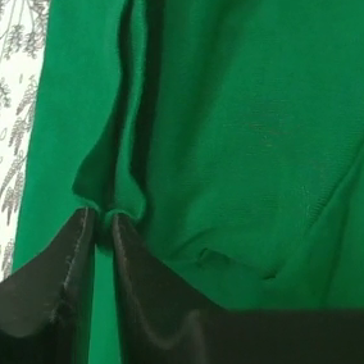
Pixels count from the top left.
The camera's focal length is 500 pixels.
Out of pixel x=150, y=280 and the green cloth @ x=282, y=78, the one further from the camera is the green cloth @ x=282, y=78.
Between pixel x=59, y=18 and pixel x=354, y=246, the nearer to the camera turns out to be pixel x=354, y=246.
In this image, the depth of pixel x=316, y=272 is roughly 14.3 cm.
